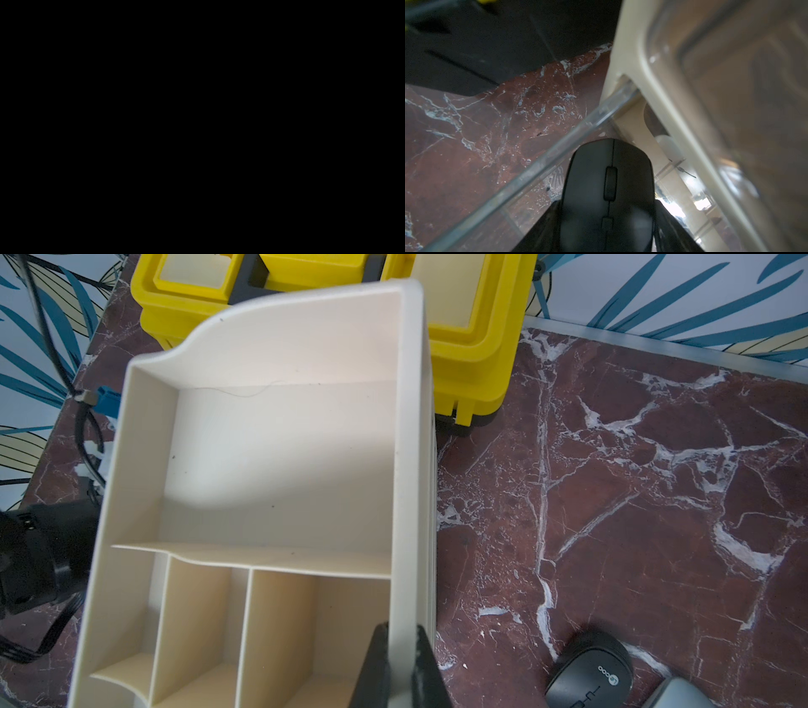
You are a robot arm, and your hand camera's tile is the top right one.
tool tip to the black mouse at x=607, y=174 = 24 millimeters
